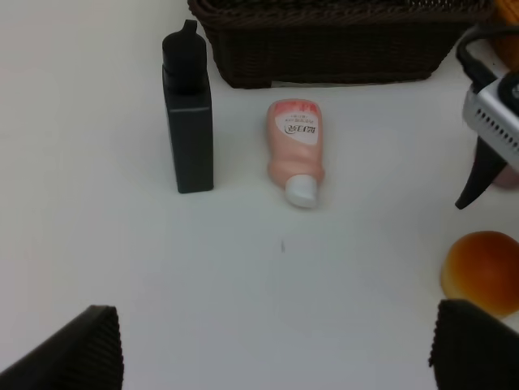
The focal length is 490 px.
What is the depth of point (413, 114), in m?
0.527
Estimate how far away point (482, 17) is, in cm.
47.1
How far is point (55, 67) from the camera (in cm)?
52.6
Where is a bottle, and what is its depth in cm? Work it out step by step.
Location: (294, 119)
Edges: (272, 154), (321, 152)
Span in the image = √((321 − 272)² + (154 − 152)²) = 49 px
Physical span ≈ 4.5 cm
Depth = focal length × physical span ÷ span in the image = 490 × 4.5 ÷ 49 = 45.0 cm
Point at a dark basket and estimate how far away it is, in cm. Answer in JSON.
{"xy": [265, 41], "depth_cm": 47.1}
